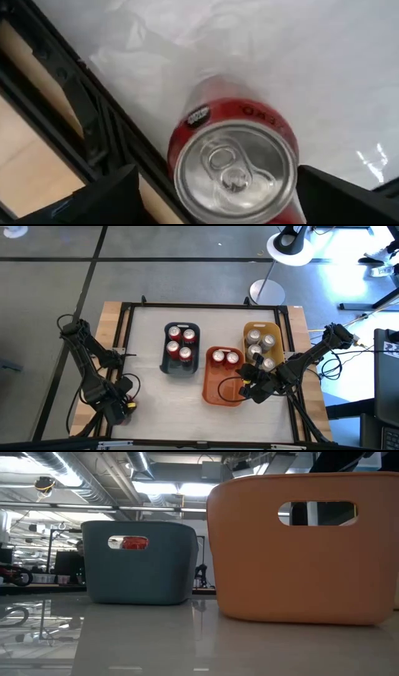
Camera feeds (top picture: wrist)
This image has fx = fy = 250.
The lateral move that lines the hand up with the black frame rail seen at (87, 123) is 9 cm left.
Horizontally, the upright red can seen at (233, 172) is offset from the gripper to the right.
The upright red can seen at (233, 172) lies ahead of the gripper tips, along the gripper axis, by 1 cm.
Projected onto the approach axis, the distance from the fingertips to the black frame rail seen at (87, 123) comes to 9 cm.
